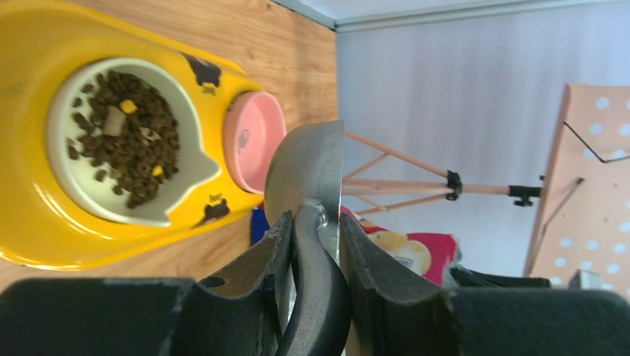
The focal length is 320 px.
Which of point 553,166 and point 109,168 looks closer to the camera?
point 109,168

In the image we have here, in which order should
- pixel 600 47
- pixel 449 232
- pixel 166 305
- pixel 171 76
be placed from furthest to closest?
pixel 449 232 > pixel 600 47 > pixel 171 76 > pixel 166 305

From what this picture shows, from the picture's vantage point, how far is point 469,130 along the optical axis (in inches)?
32.53

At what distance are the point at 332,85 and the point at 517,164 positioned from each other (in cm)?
50.9

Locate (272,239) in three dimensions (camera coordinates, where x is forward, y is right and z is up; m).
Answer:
(0.106, -0.016, -0.019)

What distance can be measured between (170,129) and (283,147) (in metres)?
0.170

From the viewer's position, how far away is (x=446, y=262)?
0.396m

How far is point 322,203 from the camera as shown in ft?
0.483

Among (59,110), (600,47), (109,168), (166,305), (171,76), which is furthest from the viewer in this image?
(600,47)

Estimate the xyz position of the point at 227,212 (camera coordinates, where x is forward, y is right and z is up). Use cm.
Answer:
(36.8, -10.7, -3.6)

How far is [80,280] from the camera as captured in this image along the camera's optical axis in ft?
0.113

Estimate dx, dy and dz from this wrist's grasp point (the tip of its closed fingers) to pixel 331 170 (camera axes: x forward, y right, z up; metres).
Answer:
(0.002, 0.007, 0.022)

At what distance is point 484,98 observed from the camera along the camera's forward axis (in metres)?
0.795

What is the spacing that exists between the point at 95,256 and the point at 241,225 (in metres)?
0.220

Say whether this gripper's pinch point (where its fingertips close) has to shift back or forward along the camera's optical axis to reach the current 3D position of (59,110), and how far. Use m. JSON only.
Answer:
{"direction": "forward", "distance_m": 0.045}

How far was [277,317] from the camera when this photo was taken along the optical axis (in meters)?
0.083

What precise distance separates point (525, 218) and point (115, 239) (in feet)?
2.975

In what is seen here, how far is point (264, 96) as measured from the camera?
1.351 ft

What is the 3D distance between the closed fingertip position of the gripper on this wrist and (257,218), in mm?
356

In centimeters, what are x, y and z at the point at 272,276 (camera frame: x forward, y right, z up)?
(7.8, -1.2, -2.3)

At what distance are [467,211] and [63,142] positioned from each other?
0.889 meters

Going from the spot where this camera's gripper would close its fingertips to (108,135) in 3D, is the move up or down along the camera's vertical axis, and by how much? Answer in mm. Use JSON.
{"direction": "up", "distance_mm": 52}

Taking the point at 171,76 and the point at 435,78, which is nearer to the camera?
the point at 171,76

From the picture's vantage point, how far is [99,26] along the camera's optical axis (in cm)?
24.1

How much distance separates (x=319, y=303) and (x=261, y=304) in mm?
29

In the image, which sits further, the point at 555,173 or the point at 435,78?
the point at 435,78

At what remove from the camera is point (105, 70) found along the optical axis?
0.804 feet
